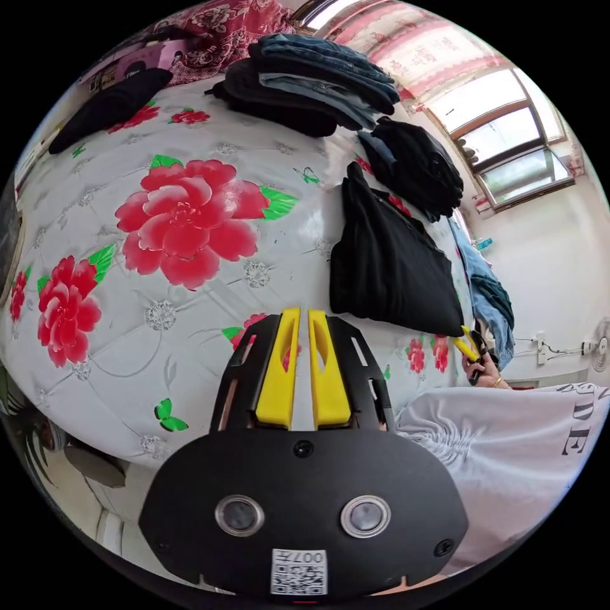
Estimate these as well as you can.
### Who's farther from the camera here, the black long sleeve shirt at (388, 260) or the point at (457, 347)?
point at (457, 347)

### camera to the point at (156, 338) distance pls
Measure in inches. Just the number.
6.1

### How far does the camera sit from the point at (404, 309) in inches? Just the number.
12.5

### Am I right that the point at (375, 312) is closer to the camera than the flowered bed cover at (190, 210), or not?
No

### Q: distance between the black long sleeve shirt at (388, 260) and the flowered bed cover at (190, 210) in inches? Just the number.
13.4

